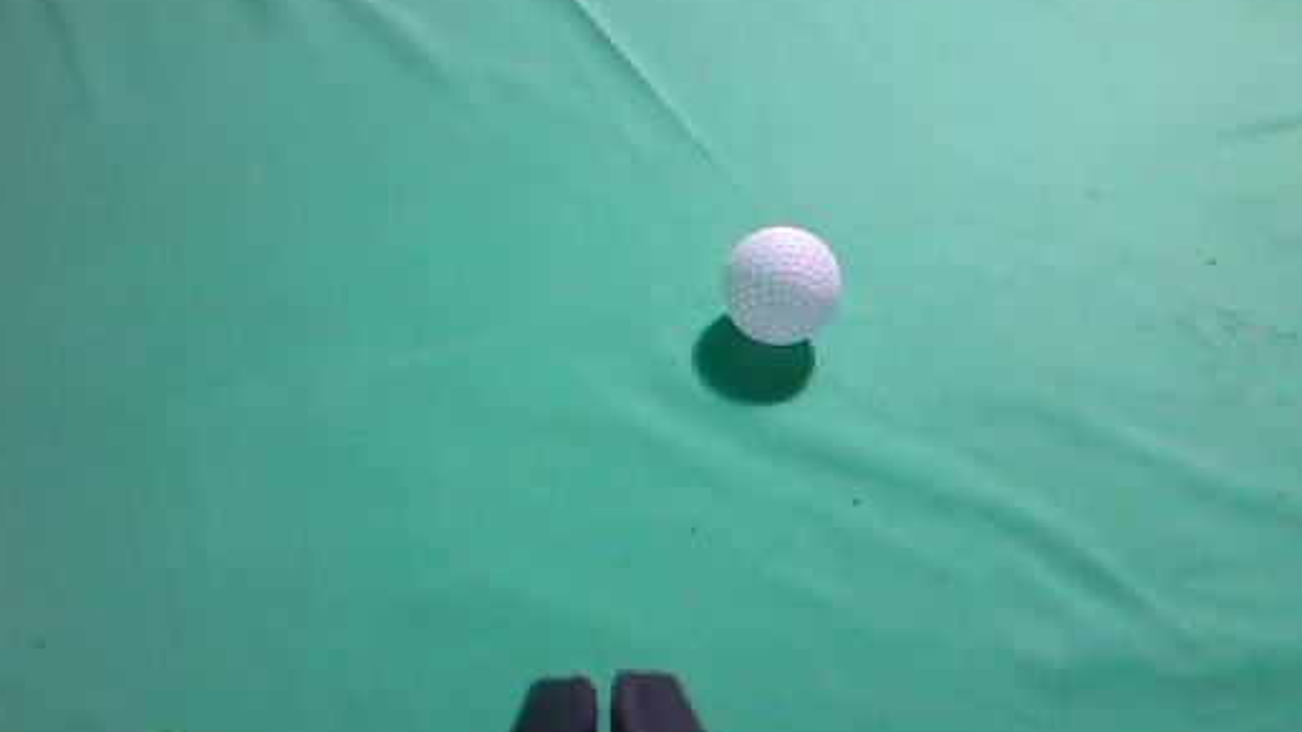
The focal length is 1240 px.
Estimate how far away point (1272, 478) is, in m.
0.411
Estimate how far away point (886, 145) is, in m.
0.527
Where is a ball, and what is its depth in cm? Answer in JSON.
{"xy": [783, 278], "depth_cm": 40.7}
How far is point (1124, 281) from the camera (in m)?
0.476
